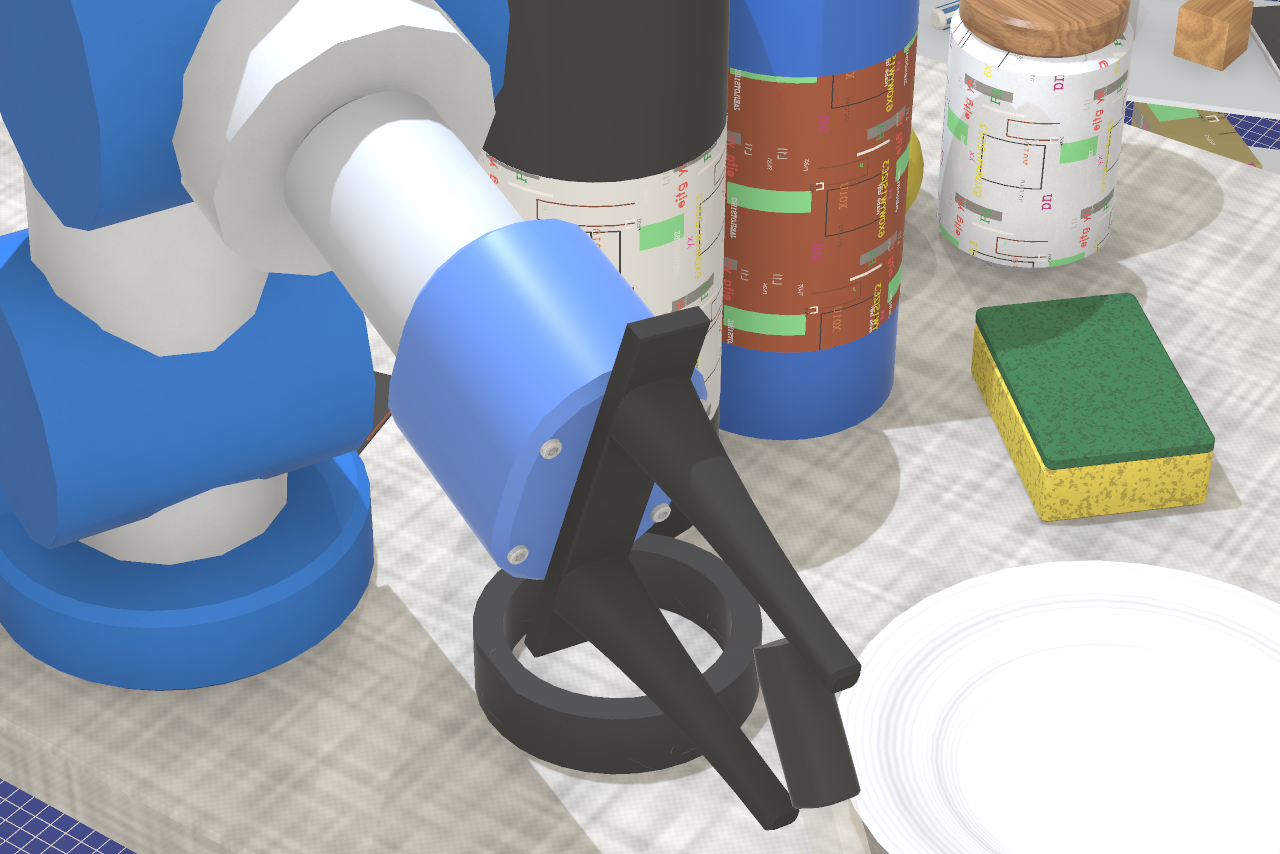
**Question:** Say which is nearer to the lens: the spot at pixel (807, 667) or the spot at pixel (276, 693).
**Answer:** the spot at pixel (807, 667)

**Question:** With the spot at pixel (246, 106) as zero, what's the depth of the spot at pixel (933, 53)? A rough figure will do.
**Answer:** 196 centimetres

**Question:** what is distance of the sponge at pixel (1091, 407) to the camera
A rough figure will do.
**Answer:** 107 centimetres

